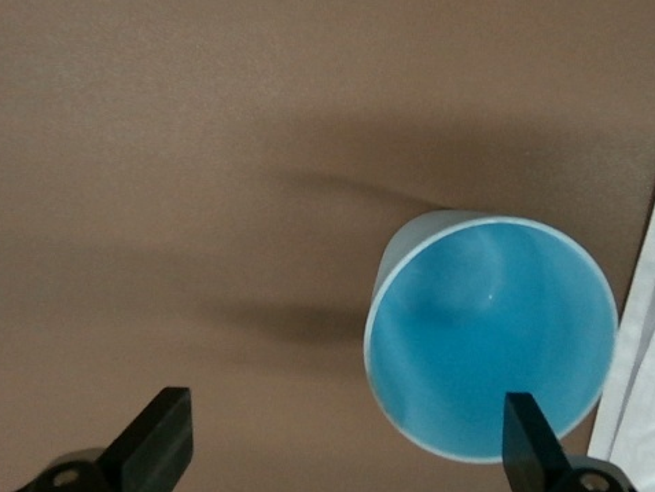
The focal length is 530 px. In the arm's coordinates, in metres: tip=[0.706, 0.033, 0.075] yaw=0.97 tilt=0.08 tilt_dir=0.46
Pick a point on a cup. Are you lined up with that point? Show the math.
Cup: pixel (488, 334)
Where the gripper would land: (347, 331)
Gap right in the image ≈ 0.060 m
Gap up in the image ≈ 0.003 m
Image right, in the arm's axes = (cos(yaw), sin(yaw)) = (cos(0.97), sin(0.97)) = (0.565, 0.825)
Image up, in the arm's axes = (-sin(yaw), cos(yaw)) = (-0.825, 0.565)
Move = gap right * image right + gap up * image up = 0.060 * (0.565, 0.825) + 0.003 * (-0.825, 0.565) = (0.031, 0.051) m
Goal = tip + move = (0.706, 0.033) + (0.031, 0.051) = (0.737, 0.084) m
Length of the move = sqrt(0.031^2 + 0.051^2) = 0.060 m
Lined up (within 0.02 m)? 0.060 >= 0.02, so no
